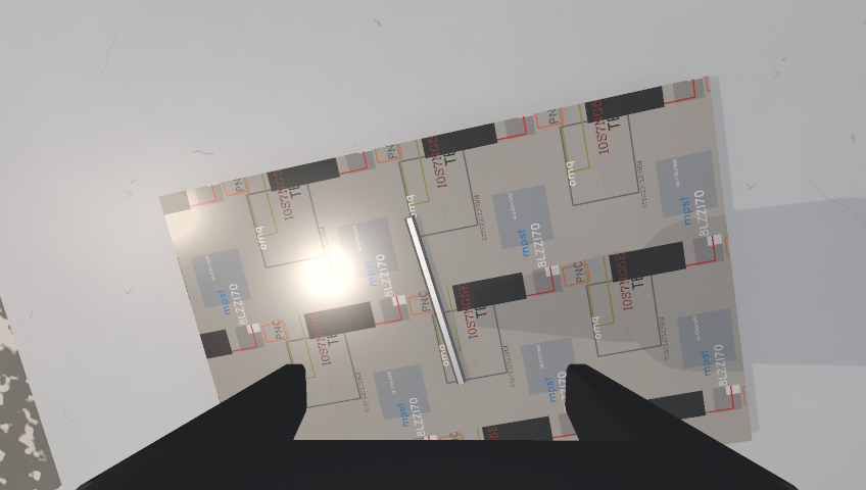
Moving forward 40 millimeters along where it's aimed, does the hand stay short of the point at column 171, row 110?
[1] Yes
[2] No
[1] Yes
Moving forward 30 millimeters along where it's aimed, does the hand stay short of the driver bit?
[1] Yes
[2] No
[1] Yes
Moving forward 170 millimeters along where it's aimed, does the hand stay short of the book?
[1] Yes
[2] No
[2] No
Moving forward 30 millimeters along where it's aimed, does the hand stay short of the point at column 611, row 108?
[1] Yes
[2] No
[1] Yes
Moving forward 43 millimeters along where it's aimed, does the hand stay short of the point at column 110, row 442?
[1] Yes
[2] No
[1] Yes
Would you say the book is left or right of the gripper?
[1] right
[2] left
[1] right
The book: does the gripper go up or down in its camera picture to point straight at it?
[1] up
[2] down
[1] up
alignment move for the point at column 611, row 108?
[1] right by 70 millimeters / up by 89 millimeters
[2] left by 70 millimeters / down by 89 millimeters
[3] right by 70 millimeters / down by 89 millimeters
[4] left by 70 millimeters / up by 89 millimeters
[1] right by 70 millimeters / up by 89 millimeters
